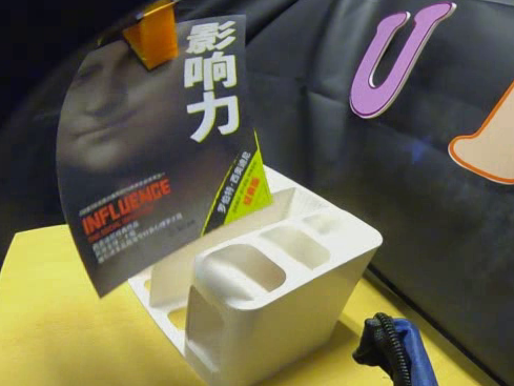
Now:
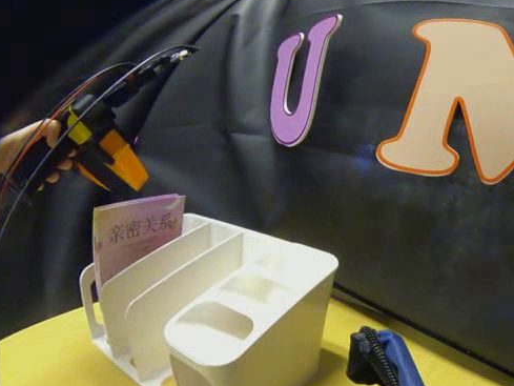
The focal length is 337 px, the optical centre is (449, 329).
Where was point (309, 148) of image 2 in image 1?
[382, 125]
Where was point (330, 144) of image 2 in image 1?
[405, 126]
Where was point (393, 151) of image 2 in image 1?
[465, 149]
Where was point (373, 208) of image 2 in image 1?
[429, 199]
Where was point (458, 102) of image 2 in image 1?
out of view
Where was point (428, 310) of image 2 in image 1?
[450, 311]
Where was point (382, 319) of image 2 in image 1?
[402, 308]
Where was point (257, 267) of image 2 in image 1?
[302, 224]
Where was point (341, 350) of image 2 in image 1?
[356, 328]
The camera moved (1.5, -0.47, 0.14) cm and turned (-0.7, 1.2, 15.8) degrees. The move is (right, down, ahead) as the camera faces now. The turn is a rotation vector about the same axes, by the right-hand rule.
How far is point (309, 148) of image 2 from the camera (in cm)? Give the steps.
Same point in image 1: (382, 125)
Lens distortion: too large to triangulate
Depth by eye ≈ 45.6 cm
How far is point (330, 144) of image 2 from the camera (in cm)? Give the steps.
Same point in image 1: (405, 126)
Lens distortion: too large to triangulate
Depth by eye ≈ 44.6 cm
